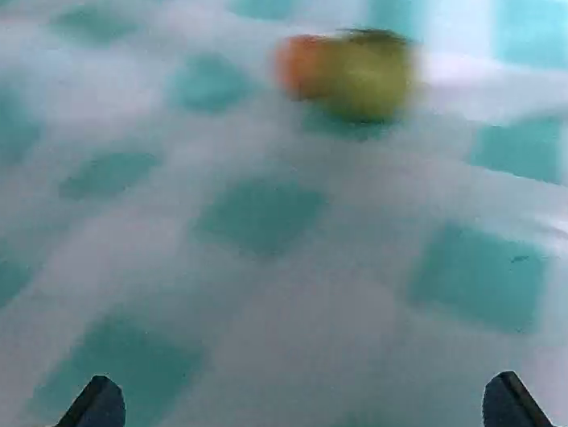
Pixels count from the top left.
How wide is the green fruit at 368,80, for grasping purposes? Roughly is fine. Answer: 0.06 m
From this vantage point, how far off is the orange fruit at 298,62? Roughly is fine. Answer: 0.33 m
